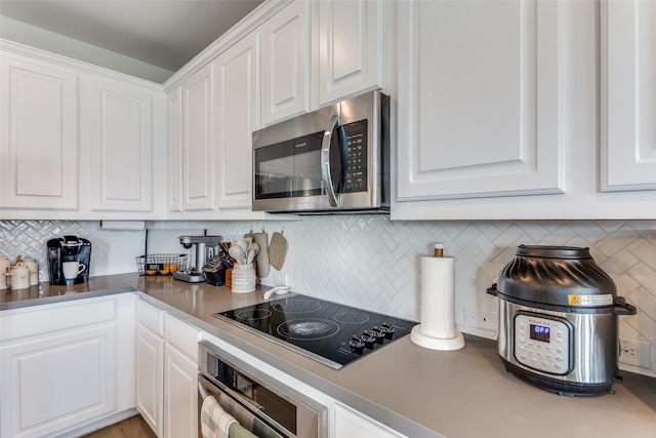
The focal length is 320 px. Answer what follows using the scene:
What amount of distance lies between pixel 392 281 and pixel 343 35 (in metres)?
0.99

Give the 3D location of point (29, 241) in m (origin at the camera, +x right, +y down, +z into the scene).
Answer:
(-2.05, 0.15, 2.16)

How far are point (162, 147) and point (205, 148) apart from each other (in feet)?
2.41

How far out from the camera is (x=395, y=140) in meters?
1.02

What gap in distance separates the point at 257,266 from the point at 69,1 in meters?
2.00

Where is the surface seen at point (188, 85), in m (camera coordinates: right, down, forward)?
(-0.94, -0.89, 2.11)

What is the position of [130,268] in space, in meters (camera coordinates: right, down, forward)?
(-1.64, 0.41, 2.63)

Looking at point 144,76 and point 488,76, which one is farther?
point 144,76

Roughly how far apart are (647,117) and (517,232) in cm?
50

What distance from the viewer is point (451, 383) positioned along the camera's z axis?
832 mm

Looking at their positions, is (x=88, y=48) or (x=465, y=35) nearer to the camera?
(x=465, y=35)

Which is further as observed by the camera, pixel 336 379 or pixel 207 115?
pixel 207 115

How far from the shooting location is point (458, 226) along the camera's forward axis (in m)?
1.19

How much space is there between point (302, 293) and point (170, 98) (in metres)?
1.78

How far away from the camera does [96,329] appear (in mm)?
1932

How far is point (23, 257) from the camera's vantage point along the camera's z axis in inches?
83.1

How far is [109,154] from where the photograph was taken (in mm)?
2221

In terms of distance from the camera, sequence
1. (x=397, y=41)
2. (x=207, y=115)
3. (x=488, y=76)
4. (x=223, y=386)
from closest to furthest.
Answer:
(x=488, y=76), (x=397, y=41), (x=223, y=386), (x=207, y=115)

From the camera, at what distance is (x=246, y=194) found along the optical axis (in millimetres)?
1619

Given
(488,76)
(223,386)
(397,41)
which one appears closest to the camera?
(488,76)

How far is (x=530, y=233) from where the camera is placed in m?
1.02

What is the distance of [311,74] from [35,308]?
6.35 ft

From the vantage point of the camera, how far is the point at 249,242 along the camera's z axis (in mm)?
1913
